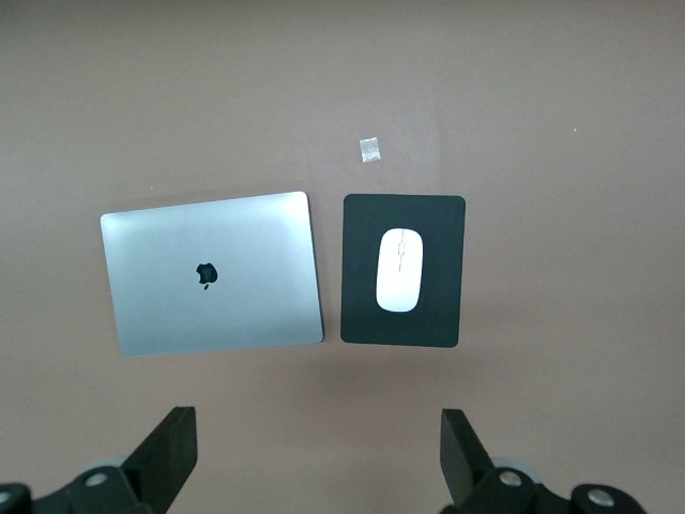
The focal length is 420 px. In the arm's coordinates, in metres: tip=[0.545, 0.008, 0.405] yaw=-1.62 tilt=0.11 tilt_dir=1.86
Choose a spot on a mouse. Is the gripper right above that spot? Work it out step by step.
Mouse: pixel (400, 270)
Spot straight below the gripper: (370, 269)
Error right in the image ≈ 0.041 m
Error up in the image ≈ -0.001 m
Image right, in the arm's axes = (cos(yaw), sin(yaw)) = (cos(-1.62), sin(-1.62)) = (-0.049, -0.999)
Image up, in the arm's axes = (-sin(yaw), cos(yaw)) = (0.999, -0.049)
Move = error right · image right + error up · image up = 0.041 · (-0.049, -0.999) + (-0.001) · (0.999, -0.049) = (-0.003, -0.041) m
Goal = tip + move = (0.545, 0.008) + (-0.003, -0.041) = (0.542, -0.033) m
Distance to move = √((-0.003)² + (-0.041)²) = 0.041 m
Lined up (within 0.02 m)? 0.041 ≥ 0.02, so no
